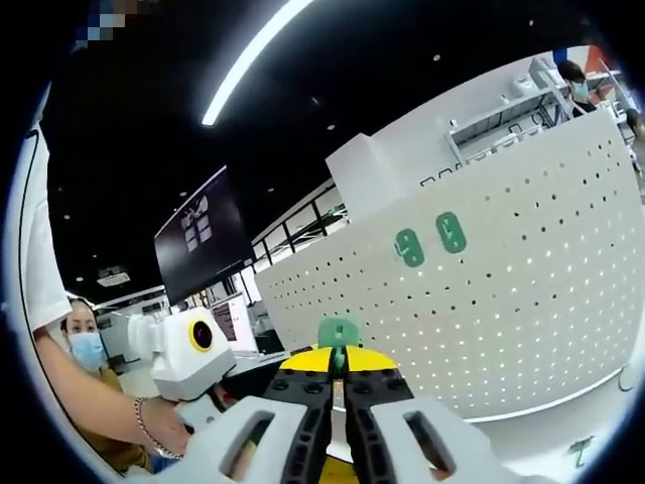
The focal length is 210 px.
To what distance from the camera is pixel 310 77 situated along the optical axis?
1692 mm

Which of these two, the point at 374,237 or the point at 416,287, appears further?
the point at 374,237

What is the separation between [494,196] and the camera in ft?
0.55

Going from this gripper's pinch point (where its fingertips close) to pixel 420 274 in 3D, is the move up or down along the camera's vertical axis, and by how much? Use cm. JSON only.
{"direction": "up", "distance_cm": 2.4}

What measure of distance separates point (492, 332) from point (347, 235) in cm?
23.0

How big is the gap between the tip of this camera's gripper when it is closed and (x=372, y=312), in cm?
17.1

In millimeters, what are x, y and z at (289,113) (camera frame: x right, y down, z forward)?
(-527, -1595, 2131)

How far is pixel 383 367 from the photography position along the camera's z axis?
0.267 feet

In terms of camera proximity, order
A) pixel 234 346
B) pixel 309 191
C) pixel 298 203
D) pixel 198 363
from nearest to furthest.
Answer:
pixel 198 363, pixel 234 346, pixel 309 191, pixel 298 203

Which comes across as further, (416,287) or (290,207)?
(290,207)

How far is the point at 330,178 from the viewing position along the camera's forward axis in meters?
3.79

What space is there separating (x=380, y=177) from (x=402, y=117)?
0.95 m

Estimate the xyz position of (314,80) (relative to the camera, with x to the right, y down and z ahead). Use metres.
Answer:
(-0.205, -1.784, 1.746)

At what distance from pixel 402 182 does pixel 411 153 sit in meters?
0.40

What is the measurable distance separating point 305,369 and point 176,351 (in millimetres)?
106

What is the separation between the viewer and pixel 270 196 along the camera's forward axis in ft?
12.38

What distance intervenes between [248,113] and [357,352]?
2.53m

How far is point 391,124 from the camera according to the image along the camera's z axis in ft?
8.26

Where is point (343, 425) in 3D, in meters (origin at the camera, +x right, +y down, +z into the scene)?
(0.019, 0.378, 0.339)

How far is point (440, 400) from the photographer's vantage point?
23.8cm

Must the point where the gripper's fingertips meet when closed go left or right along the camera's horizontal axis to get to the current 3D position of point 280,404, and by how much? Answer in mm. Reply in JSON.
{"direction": "left", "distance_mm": 29}

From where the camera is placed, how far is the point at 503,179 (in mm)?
157

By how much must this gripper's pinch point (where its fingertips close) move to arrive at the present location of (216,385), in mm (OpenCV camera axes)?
(-110, 60, 3)

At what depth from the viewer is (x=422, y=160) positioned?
2.37m

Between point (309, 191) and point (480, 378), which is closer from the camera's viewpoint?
point (480, 378)

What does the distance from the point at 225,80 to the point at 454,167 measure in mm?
2509

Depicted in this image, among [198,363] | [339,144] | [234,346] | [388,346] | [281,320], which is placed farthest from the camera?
[339,144]
